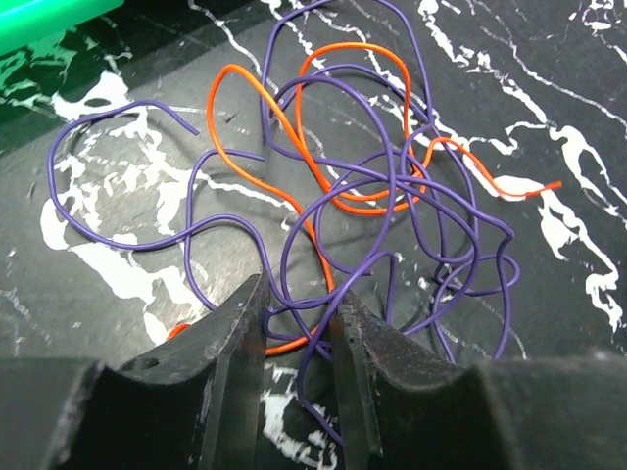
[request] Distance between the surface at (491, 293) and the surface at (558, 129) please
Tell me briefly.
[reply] Taking depth into account, the surface at (491, 293) and the surface at (558, 129) are 9.7 cm apart.
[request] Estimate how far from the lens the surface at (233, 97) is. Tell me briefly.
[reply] The surface at (233, 97) lies at roughly 17.6 cm from the camera.
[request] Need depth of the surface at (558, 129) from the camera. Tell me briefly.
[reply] The surface at (558, 129) appears at a camera distance of 20.7 cm.
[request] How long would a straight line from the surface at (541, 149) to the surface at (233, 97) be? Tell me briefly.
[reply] The distance of the surface at (541, 149) from the surface at (233, 97) is about 14.3 cm.
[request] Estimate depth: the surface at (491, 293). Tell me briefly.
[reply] From where the picture was taken, the surface at (491, 293) is about 16.8 cm away.
